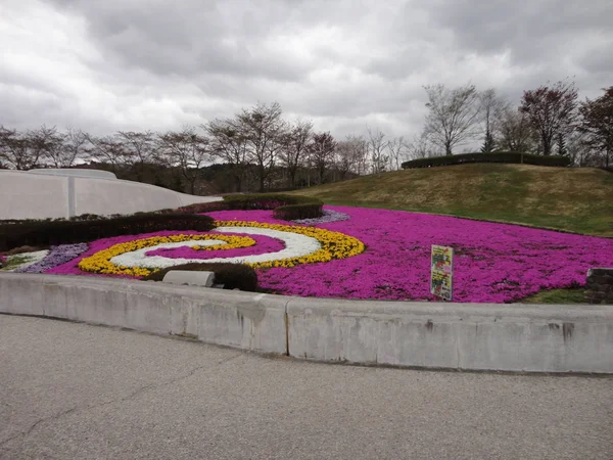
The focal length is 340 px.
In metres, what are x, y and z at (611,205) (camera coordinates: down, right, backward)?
(-1.49, 18.95, -21.41)

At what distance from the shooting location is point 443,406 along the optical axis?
2609mm

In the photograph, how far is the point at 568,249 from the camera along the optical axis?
8.68 metres

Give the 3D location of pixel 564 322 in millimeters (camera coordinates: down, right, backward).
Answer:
(828, 2311, -3086)

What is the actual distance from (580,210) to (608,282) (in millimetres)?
21350

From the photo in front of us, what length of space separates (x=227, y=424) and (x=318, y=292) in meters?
3.03

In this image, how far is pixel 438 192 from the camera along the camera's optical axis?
31.0 meters

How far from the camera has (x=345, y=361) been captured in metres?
3.42

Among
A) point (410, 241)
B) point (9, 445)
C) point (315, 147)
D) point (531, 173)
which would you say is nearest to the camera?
point (9, 445)

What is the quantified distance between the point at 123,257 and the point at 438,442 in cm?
818

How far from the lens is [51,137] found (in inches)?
1594

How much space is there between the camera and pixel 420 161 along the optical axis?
44.9 meters

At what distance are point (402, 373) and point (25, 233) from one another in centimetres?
1153

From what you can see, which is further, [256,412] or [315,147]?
[315,147]

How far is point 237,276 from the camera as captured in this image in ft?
17.0

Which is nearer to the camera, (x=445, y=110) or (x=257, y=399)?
(x=257, y=399)

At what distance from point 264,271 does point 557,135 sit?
58.1 m

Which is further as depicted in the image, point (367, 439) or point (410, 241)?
point (410, 241)

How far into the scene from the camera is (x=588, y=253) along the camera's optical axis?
823 centimetres

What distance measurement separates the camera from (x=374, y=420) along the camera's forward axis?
8.02 feet

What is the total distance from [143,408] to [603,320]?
155 inches

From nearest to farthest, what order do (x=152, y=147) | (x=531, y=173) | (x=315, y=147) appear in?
1. (x=531, y=173)
2. (x=152, y=147)
3. (x=315, y=147)

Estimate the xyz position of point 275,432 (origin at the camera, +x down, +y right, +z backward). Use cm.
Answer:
(138, -21, -234)
